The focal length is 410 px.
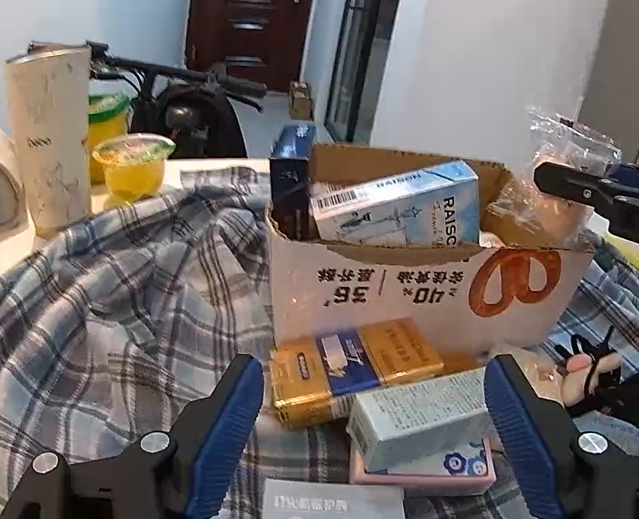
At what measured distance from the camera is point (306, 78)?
374.9 cm

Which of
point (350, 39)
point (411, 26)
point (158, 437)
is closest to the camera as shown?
point (158, 437)

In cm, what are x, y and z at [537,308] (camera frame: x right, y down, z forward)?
(15.3, 3.5, 25.9)

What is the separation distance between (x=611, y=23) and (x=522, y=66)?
1.851 feet

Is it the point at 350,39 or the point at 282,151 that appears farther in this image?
the point at 350,39

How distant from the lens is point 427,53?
142.9 cm

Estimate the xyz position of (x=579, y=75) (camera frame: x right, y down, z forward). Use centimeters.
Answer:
(122.1, -89.7, 153.1)

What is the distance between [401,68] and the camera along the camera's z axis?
61.39 inches

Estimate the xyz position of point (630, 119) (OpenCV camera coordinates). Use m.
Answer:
(1.334, -0.621, 1.330)

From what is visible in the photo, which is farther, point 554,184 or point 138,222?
point 138,222

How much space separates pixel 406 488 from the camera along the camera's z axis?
17.4 centimetres

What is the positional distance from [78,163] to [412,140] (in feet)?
5.009

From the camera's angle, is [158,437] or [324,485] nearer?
[158,437]

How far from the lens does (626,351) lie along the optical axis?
0.941 feet

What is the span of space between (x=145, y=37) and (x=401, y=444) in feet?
8.376

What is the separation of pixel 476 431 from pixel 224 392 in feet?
0.465

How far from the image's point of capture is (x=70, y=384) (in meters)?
0.208

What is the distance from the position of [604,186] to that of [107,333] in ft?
0.958

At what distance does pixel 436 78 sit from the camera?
149.6 cm

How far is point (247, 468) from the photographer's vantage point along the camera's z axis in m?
0.187

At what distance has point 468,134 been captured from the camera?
1.659 meters

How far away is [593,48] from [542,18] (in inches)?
14.25

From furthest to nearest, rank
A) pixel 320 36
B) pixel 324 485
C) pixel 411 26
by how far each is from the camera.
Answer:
pixel 320 36
pixel 411 26
pixel 324 485
